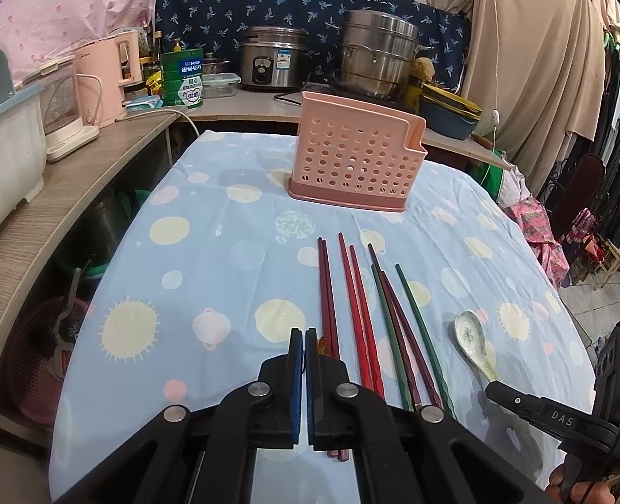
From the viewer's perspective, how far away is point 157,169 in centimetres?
66.2

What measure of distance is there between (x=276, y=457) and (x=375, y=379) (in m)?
0.10

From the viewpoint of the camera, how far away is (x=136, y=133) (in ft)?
1.42

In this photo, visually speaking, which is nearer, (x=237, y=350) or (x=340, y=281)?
(x=237, y=350)

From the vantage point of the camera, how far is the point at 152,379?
0.18 m

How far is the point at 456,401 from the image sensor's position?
0.652ft

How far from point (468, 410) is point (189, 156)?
555mm

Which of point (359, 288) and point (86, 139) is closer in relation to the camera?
point (359, 288)

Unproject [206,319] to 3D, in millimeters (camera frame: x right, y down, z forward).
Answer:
(-93, 60, 228)

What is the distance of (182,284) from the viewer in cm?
25.1

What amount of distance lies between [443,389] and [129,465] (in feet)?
0.81

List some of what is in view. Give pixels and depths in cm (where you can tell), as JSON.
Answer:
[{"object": "wooden counter", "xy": [37, 225]}, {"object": "rice cooker", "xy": [274, 65], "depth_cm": 76.7}, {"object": "steel pot", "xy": [374, 61], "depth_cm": 70.0}, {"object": "pink kettle", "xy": [101, 88], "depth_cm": 41.6}, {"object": "green tin", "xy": [188, 85], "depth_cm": 59.0}, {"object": "pink perforated utensil holder", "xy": [359, 163], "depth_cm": 34.6}]

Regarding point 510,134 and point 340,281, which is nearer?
point 340,281

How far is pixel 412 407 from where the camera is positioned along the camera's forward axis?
191 millimetres

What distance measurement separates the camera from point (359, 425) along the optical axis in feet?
0.20

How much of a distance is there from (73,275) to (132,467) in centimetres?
54.7

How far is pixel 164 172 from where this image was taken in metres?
0.68

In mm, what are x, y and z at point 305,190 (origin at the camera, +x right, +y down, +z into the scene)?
(-6, -86, 378)
